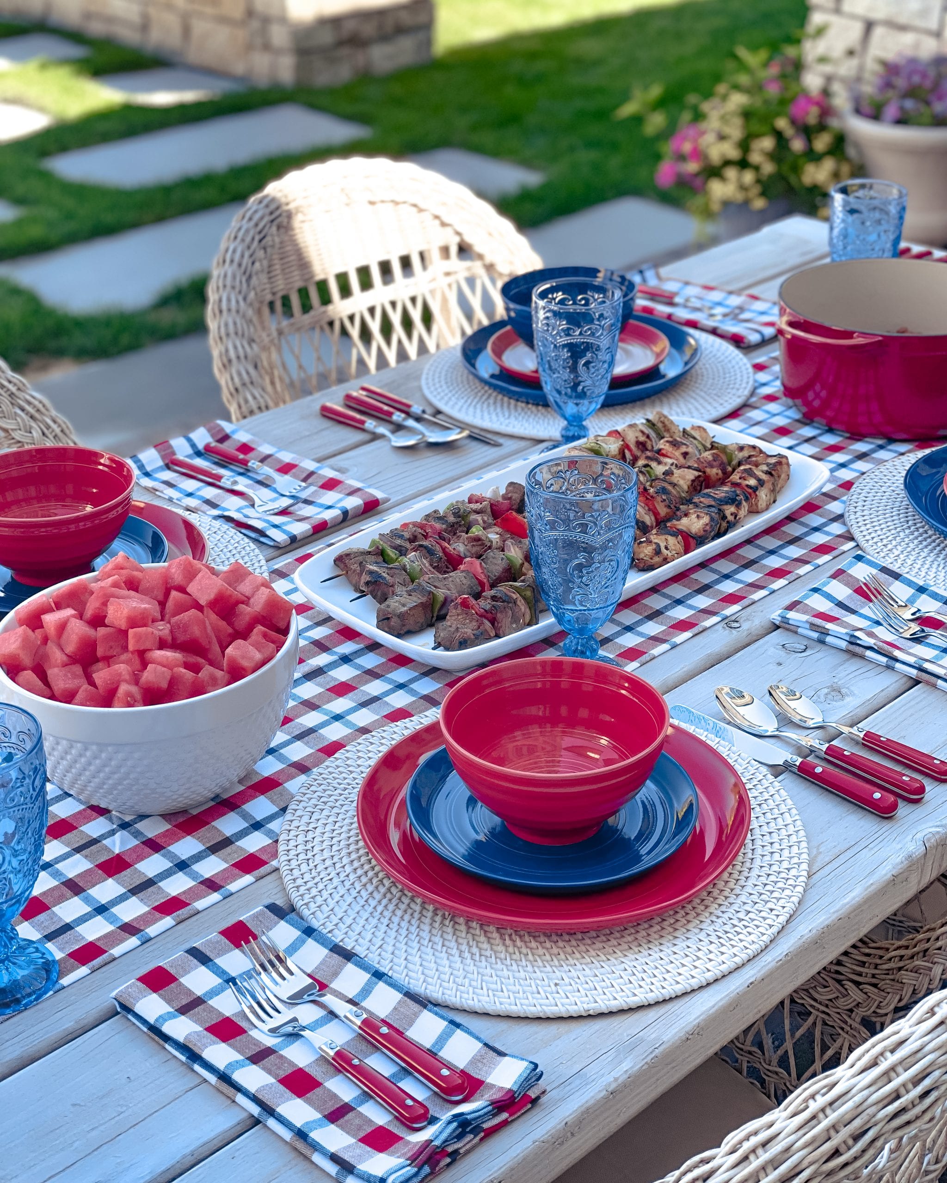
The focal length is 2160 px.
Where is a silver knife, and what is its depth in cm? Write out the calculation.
Position in the image: (793, 763)
Edges: (670, 709), (895, 808)
Size in the image = sqrt((895 - 670)**2 + (808 - 709)**2) = 246 px
Real size ~ 18.6 cm
Distance = focal length * real size / size in the image = 2160 * 18.6 / 246 = 163.3 cm
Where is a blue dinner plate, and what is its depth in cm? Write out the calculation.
Position in the image: (550, 864)
Edges: (413, 828), (688, 835)
Size in the image = sqrt((688 - 413)**2 + (835 - 828)**2) = 275 px
Real size ~ 19.5 cm
Distance = focal length * real size / size in the image = 2160 * 19.5 / 275 = 153.2 cm
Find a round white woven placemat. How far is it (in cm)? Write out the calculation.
Position in the image: (535, 955)
Edges: (286, 887), (780, 926)
Size in the image = sqrt((780 - 286)**2 + (926 - 887)**2) = 496 px
Real size ~ 34.0 cm
Distance = focal length * real size / size in the image = 2160 * 34.0 / 496 = 148.1 cm
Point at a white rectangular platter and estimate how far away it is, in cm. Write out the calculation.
Position in the image: (637, 581)
Edges: (320, 605), (827, 482)
Size in the image = sqrt((827 - 320)**2 + (605 - 482)**2) = 522 px
Real size ~ 45.6 cm
Distance = focal length * real size / size in the image = 2160 * 45.6 / 522 = 188.7 cm
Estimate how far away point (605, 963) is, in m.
1.46
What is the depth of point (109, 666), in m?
1.56
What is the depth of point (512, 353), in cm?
239.4
